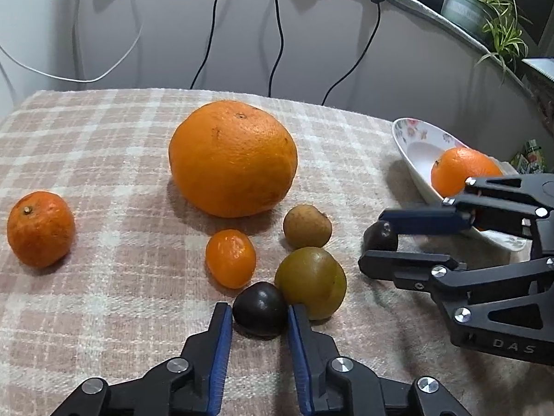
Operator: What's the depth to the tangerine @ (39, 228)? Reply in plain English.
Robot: Seen from the camera, the tangerine @ (39, 228) lies at a depth of 10.4 centimetres.
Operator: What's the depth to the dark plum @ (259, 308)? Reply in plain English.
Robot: Seen from the camera, the dark plum @ (259, 308) lies at a depth of 11.5 centimetres.
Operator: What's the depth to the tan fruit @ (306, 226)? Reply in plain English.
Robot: Seen from the camera, the tan fruit @ (306, 226) lies at a depth of 14.6 centimetres.
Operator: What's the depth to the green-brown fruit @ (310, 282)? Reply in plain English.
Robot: Seen from the camera, the green-brown fruit @ (310, 282) lies at a depth of 11.9 centimetres.
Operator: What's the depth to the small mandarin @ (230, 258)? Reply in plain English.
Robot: Seen from the camera, the small mandarin @ (230, 258) lies at a depth of 12.9 centimetres.
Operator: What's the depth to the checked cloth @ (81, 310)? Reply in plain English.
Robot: Seen from the camera, the checked cloth @ (81, 310) lies at a depth of 10.9 centimetres.
